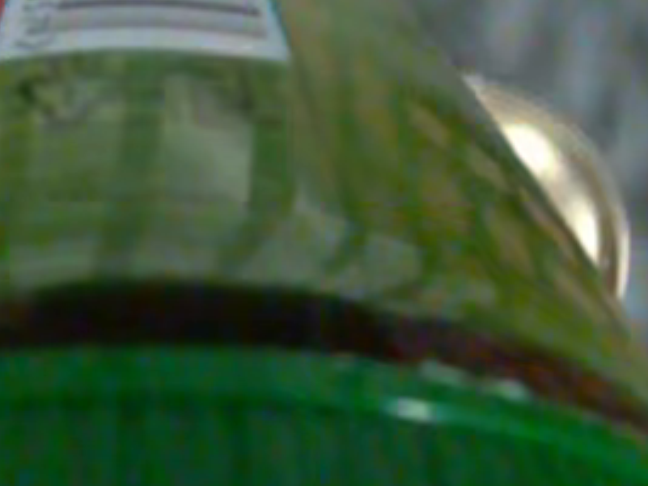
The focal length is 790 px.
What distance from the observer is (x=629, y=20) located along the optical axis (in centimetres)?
18.3

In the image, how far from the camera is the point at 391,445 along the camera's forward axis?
51 millimetres

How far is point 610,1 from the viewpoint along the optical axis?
0.594 ft

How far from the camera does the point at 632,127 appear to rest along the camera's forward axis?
190mm

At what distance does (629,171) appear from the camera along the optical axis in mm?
193
